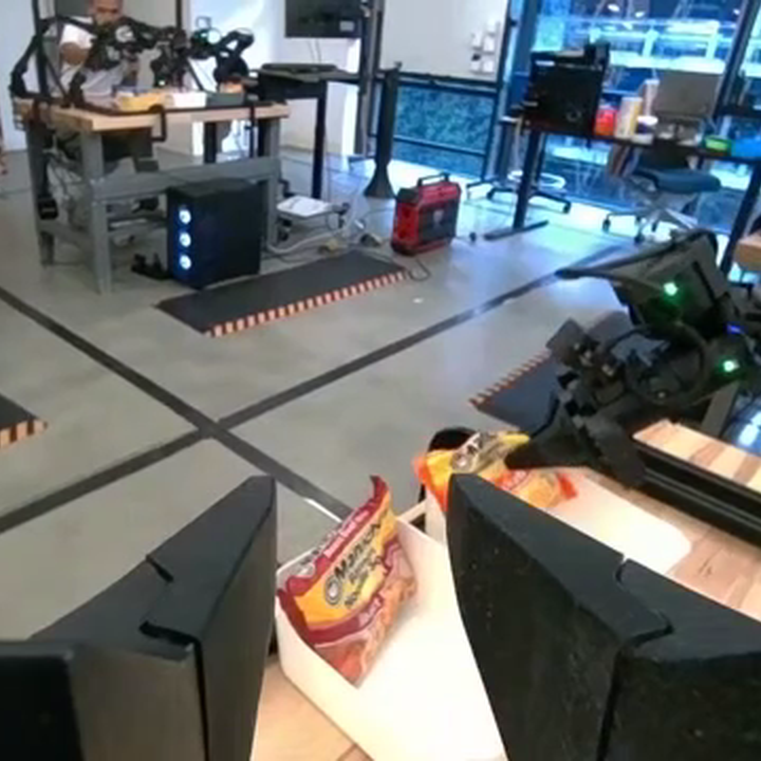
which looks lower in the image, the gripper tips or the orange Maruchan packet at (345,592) The orange Maruchan packet at (345,592).
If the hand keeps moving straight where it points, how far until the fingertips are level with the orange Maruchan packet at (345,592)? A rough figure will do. About 31 centimeters.
